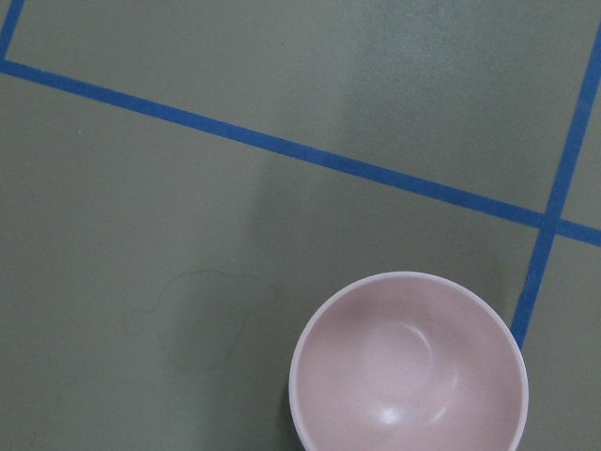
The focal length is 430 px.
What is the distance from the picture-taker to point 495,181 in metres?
0.279

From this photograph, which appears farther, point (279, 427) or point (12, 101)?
point (12, 101)

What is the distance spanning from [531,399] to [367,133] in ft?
0.653

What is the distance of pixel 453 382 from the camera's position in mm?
265

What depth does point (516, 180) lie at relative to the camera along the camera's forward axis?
0.278 meters

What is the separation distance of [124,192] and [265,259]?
10.9 cm

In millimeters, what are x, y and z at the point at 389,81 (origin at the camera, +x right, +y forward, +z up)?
(59, 288, 95)

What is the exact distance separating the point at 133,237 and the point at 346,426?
18.6 centimetres

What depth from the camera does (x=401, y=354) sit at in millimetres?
278

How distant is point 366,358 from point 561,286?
0.131 metres

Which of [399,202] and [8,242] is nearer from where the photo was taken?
[399,202]

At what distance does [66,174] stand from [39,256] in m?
0.061

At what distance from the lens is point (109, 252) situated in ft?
0.981

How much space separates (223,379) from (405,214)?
0.162m

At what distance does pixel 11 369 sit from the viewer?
0.301 metres

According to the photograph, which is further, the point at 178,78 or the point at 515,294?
the point at 178,78

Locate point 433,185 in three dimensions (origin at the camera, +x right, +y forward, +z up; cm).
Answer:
(8.6, 28.2, 2.5)

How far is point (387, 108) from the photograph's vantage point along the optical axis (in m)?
0.287

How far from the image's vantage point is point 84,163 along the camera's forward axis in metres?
0.303

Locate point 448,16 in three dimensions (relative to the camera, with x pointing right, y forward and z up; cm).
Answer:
(9.8, 28.6, 13.7)

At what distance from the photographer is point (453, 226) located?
28.0 centimetres
